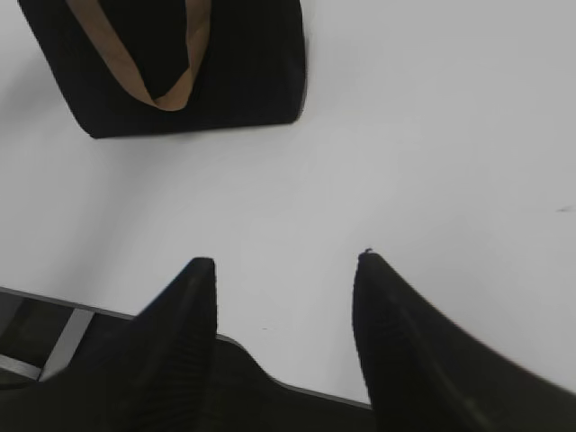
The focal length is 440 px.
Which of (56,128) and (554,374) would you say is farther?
(56,128)

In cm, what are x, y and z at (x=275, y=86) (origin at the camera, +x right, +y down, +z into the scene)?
(-1.3, -10.7, 41.9)

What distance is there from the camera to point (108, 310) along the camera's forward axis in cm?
35.4

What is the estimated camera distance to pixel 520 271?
316 mm

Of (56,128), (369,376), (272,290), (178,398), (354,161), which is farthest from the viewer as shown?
(56,128)

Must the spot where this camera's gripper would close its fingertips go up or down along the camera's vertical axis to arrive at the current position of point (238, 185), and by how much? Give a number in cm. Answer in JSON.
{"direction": "up", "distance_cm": 3.8}

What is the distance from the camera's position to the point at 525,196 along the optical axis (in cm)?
35.1

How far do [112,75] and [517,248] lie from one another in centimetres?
37.5

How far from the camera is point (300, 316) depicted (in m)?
0.323

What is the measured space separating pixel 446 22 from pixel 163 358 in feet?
1.675

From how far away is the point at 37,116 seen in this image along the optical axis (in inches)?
20.15

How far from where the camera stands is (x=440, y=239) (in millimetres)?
341

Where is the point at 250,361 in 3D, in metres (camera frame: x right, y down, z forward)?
(-0.028, 0.113, 0.310)

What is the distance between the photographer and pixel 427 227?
13.73 inches

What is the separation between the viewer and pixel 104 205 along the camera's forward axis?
41.8cm

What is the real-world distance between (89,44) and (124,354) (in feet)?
1.277

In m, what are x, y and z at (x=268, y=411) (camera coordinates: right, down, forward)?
(-0.014, 0.138, 0.289)

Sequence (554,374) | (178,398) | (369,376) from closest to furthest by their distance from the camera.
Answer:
(178,398) → (369,376) → (554,374)

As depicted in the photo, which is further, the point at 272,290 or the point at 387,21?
the point at 387,21

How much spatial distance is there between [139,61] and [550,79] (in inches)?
15.02

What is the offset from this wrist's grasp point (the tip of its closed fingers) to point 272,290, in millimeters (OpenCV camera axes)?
(-12, 44, 218)

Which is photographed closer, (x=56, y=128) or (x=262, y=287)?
(x=262, y=287)

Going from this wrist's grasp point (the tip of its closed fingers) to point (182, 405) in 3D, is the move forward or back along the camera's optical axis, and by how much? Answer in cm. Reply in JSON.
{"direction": "back", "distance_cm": 3.5}

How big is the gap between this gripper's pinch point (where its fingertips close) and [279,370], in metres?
0.204

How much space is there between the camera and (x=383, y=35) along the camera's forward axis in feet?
1.625

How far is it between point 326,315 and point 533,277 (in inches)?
5.81

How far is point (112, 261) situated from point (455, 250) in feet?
0.920
